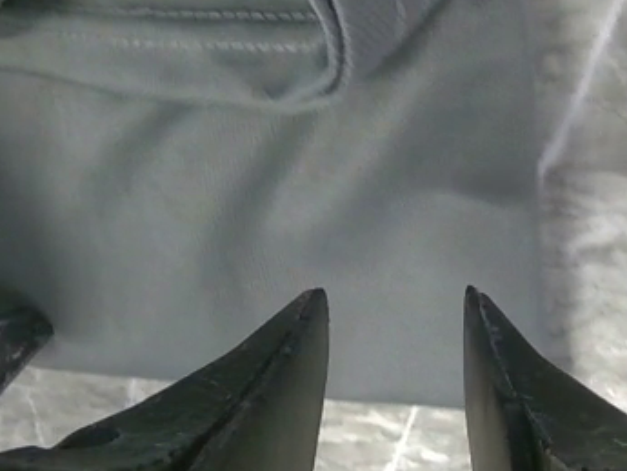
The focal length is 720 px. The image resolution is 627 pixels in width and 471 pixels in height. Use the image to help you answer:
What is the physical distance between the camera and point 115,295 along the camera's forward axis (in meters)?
0.24

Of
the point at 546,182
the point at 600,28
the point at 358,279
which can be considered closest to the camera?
the point at 600,28

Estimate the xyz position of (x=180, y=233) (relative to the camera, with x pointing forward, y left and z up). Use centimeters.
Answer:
(21.3, 3.7, 0.1)

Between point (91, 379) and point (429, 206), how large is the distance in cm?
18.3

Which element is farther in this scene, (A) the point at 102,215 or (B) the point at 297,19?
(A) the point at 102,215

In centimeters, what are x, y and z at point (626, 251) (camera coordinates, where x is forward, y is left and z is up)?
(17.3, -7.9, -0.4)

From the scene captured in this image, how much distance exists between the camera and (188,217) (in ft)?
0.68

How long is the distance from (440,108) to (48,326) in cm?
15.9

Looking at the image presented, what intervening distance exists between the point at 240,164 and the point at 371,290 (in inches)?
1.98

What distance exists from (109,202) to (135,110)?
3.6 cm

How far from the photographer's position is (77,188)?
22.0 centimetres

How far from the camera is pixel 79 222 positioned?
0.23 m

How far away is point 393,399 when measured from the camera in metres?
0.23

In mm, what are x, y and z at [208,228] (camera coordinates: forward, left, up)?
(207, 29, 2)

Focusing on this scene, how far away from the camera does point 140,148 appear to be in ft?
0.66

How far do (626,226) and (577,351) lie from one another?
0.05 metres

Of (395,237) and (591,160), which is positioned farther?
(395,237)

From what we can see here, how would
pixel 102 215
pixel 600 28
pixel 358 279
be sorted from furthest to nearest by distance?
pixel 102 215, pixel 358 279, pixel 600 28

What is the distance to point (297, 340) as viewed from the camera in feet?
0.39

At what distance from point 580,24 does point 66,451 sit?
127mm

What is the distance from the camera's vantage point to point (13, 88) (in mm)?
207

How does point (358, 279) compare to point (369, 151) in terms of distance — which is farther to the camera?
point (358, 279)

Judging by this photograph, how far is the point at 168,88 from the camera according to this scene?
172mm
